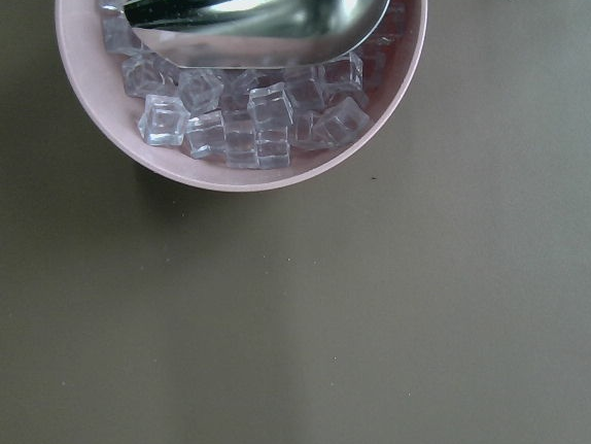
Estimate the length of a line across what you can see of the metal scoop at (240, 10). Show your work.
Real size ≈ 14.6 cm
Edges: (124, 10), (384, 10)
Apparent size = 384 - 124 = 260 px
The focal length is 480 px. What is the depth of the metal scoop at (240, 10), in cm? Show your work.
Depth = focal length · real size / apparent size = 480 · 14.6 / 260 = 27.0 cm
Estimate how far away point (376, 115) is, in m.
0.263
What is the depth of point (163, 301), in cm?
34.9
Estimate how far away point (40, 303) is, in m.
0.350
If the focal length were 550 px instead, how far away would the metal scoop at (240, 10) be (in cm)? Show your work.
Depth = focal length · real size / apparent size = 550 · 14.6 / 260 = 30.9 cm
